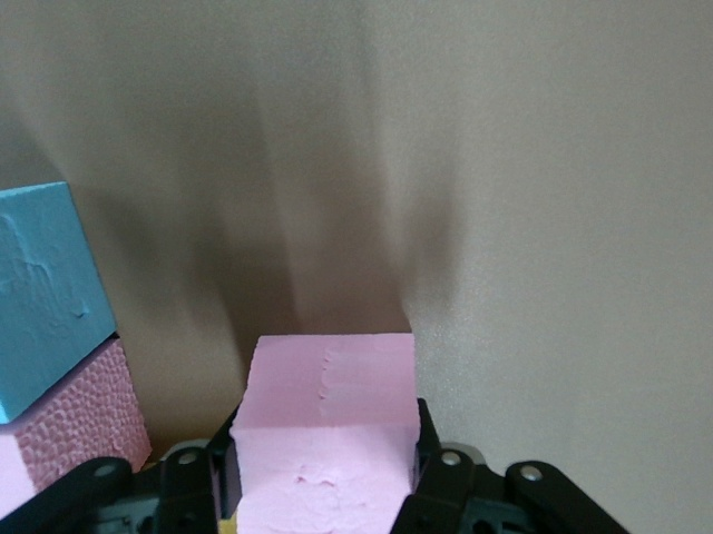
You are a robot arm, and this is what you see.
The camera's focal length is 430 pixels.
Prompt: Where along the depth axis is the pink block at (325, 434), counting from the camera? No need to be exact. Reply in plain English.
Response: About 126 mm from the camera.

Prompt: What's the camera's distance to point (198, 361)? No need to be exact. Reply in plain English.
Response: Looks like 183 mm.

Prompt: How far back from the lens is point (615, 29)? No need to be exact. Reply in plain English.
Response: About 140 mm from the camera.

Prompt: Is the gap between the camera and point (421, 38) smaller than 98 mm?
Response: no

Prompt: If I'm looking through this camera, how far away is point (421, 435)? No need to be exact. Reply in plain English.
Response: Estimated at 131 mm.

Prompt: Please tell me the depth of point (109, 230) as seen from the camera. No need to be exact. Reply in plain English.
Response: Estimated at 164 mm.

